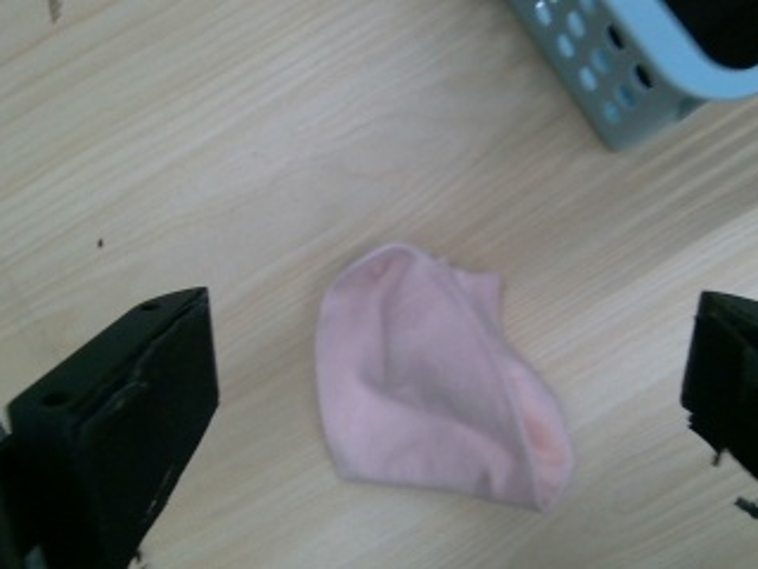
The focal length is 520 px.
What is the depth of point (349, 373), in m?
0.214
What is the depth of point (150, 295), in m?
0.221
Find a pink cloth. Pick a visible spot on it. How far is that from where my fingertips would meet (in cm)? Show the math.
Where the fingertips would meet: pixel (446, 318), depth ≈ 11.4 cm
Pink cloth: pixel (434, 380), depth ≈ 19.1 cm
Forward = object depth - fingertip depth = 19.1 - 11.4 = 7.7 cm
Right of the fingertips ≈ 0.2 cm
Down from the fingertips ≈ 2.8 cm
Distance = √(forward² + right² + down²) = √(7.7² + 0.2² + 2.8²) = 8.2 cm
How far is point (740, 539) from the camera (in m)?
0.204
